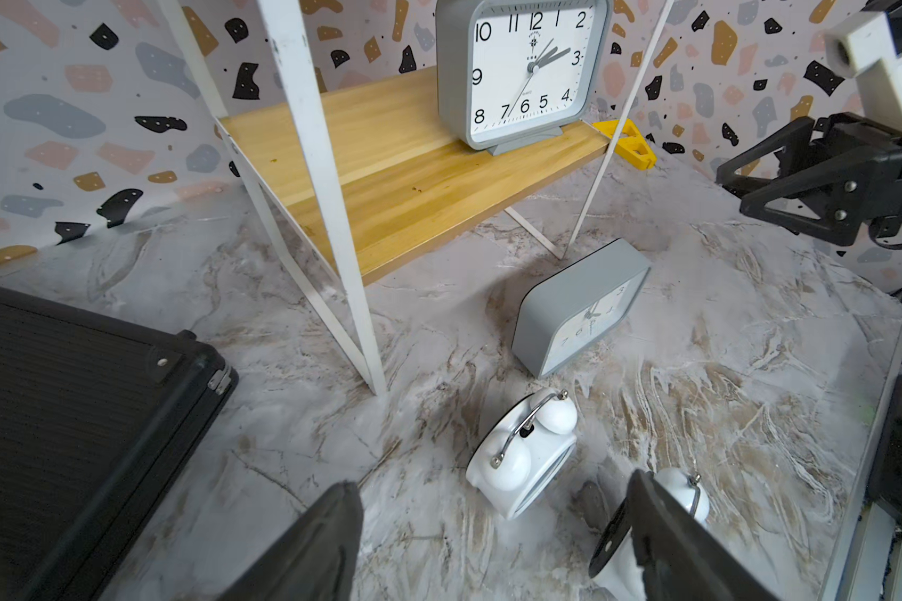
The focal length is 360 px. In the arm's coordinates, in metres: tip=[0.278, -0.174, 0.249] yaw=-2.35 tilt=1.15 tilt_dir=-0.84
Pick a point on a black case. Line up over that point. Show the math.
Black case: at (102, 416)
Going straight down, the gripper lands at: (450, 566)
Gap right in the image ≈ -0.248 m
Gap up in the image ≈ 0.072 m
Image right, in the arm's axes = (cos(yaw), sin(yaw)) = (cos(-2.35), sin(-2.35)) = (-0.703, -0.711)
Image up, in the arm's axes = (-sin(yaw), cos(yaw)) = (0.711, -0.703)
Move = gap right × image right + gap up × image up = -0.248 × (-0.703, -0.711) + 0.072 × (0.711, -0.703) = (0.226, 0.126) m
New position = tip + move = (0.278, -0.174) + (0.226, 0.126) = (0.504, -0.048) m
Distance to move = √(0.226² + 0.126²) = 0.259 m
Lined up to begin with (within 0.02 m)? 0.259 ≥ 0.02, so no
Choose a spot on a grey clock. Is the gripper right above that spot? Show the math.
Grey clock: at (520, 30)
Going straight down, the gripper lands at: (450, 566)
Gap right in the image ≈ 0.015 m
Gap up in the image ≈ 0.279 m
Image right, in the arm's axes = (cos(yaw), sin(yaw)) = (cos(-2.35), sin(-2.35)) = (-0.703, -0.711)
Image up, in the arm's axes = (-sin(yaw), cos(yaw)) = (0.711, -0.703)
Move = gap right × image right + gap up × image up = 0.015 × (-0.703, -0.711) + 0.279 × (0.711, -0.703) = (0.188, -0.207) m
New position = tip + move = (0.278, -0.174) + (0.188, -0.207) = (0.466, -0.381) m
Distance to move = √(0.188² + (-0.207)²) = 0.280 m
Lined up (within 0.02 m)? 0.280 ≥ 0.02, so no
